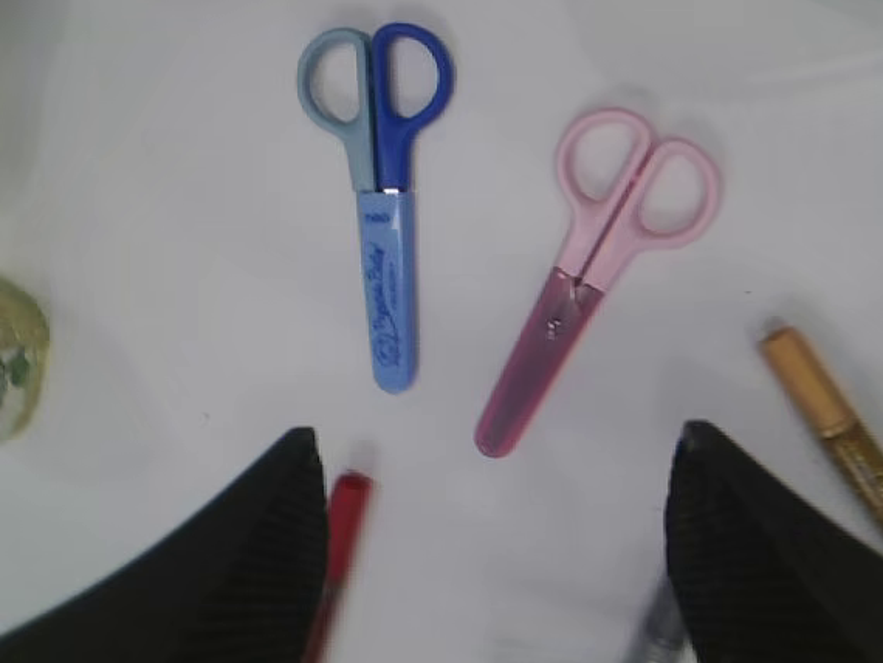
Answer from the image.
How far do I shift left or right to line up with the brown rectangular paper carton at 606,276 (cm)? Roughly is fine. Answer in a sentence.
I don't see any brown rectangular paper carton in this image.
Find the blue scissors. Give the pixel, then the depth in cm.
375,216, 26 centimeters
